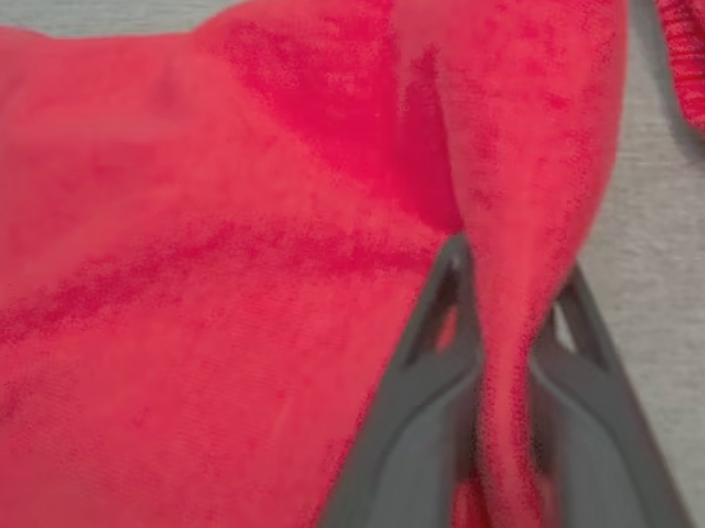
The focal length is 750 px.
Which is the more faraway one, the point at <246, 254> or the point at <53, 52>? the point at <53, 52>
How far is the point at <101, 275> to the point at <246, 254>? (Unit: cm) 2.6 centimeters
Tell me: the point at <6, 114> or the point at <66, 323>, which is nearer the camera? the point at <66, 323>
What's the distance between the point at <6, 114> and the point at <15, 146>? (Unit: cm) 1.2 centimeters
